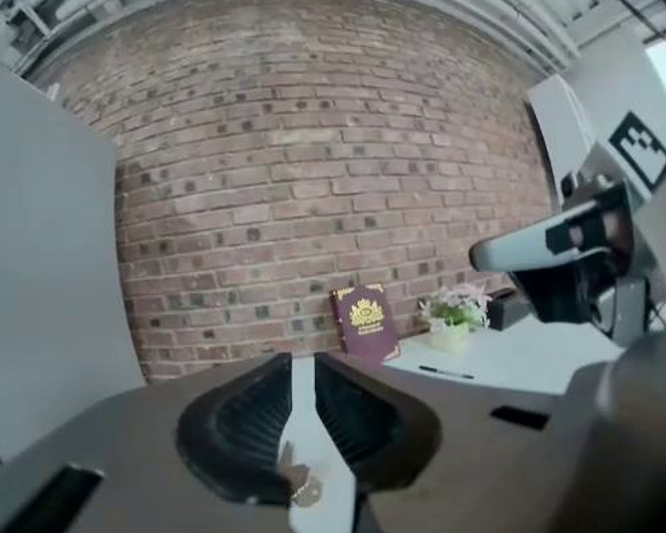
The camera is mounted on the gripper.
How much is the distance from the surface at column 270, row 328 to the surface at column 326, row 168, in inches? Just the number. 20.9
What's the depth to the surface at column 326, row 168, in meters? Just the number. 0.585
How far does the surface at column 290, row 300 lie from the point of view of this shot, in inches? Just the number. 23.5
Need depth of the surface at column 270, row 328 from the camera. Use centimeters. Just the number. 58.9
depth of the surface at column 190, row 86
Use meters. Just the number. 0.438
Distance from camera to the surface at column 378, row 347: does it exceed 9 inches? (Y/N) Y.
